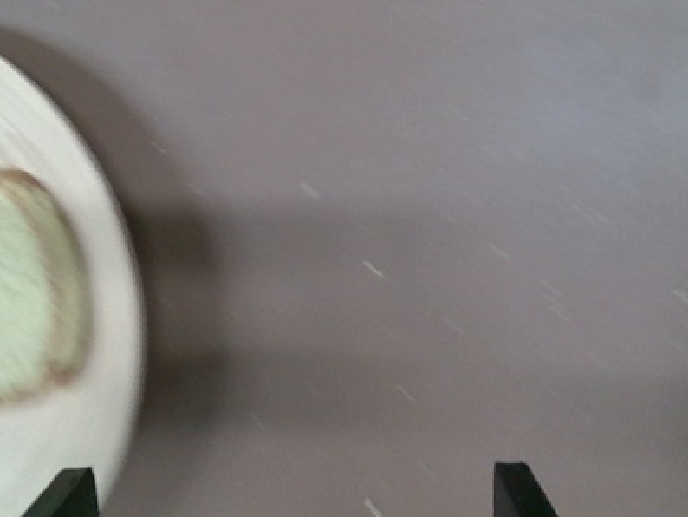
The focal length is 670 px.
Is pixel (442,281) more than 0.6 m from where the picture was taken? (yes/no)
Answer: no
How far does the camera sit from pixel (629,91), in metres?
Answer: 0.279
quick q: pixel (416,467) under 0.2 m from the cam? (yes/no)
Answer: no
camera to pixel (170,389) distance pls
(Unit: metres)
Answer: 0.319
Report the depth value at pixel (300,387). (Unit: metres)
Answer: 0.311
